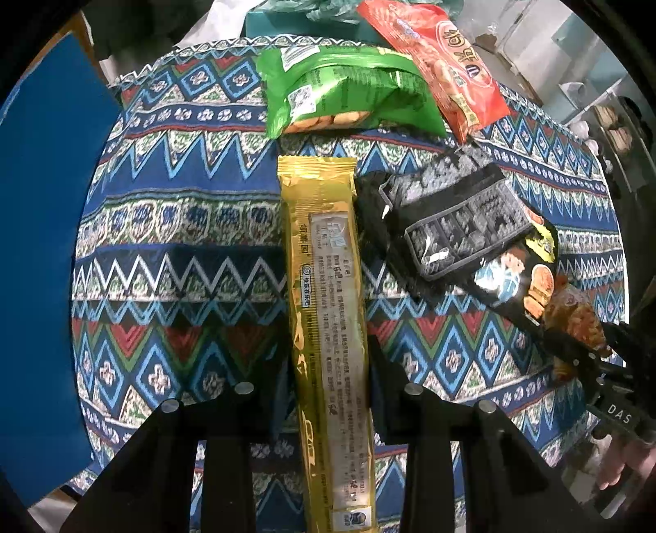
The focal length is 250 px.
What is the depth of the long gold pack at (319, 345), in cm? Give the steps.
True size ≈ 3.0 cm
Edges: (292, 347), (367, 342)
Size in the image = √((367 - 292)² + (347 - 342)²) = 75 px
Depth = focal length × true size / size in the image = 250 × 3.0 / 75 = 10.0 cm
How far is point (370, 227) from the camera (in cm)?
13.8
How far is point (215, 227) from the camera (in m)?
0.122
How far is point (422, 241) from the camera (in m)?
0.124
